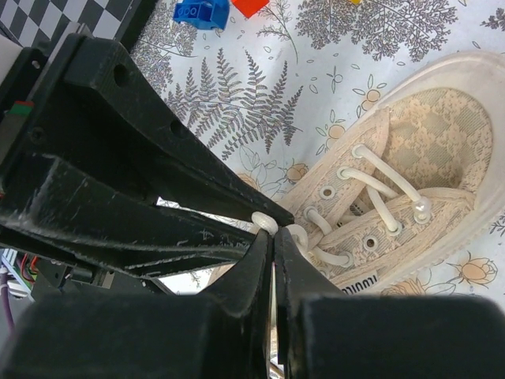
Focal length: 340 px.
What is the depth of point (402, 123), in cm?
19.9
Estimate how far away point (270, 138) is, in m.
0.287
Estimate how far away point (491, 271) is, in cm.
21.0
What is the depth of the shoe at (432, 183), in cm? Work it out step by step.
True size: about 9.2 cm
Edges: (367, 112), (478, 233)
Apparent size = sqrt((478 - 367)^2 + (233 - 112)^2) = 164 px
Distance from the camera = focal length * true size / apparent size = 340 * 9.2 / 164 = 19.1 cm
